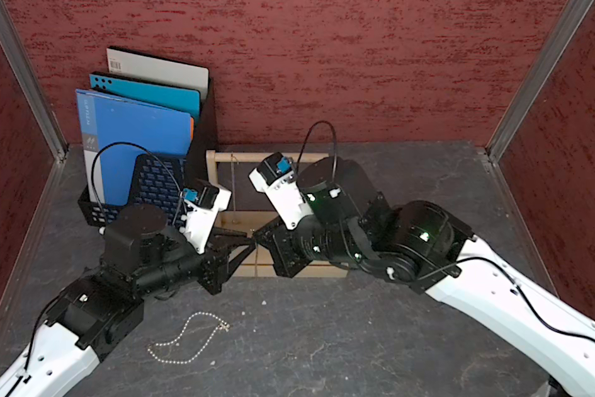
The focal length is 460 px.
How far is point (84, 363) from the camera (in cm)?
48.2
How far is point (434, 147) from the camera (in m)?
1.233
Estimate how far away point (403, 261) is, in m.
0.437
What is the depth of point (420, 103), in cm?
115.6
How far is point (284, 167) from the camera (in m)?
0.553
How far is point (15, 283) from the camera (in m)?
1.026
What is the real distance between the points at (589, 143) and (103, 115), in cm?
99.0
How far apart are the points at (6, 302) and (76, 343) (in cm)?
63.9
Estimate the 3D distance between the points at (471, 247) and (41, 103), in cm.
104.3
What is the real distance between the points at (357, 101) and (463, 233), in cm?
76.5
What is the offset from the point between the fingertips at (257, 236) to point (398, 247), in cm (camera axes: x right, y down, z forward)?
13.5, -1.3, -22.8
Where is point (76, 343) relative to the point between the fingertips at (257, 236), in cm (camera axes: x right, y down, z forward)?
-19.0, 9.4, -18.5
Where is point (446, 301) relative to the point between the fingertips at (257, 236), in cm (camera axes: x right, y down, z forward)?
18.7, 4.3, -21.0
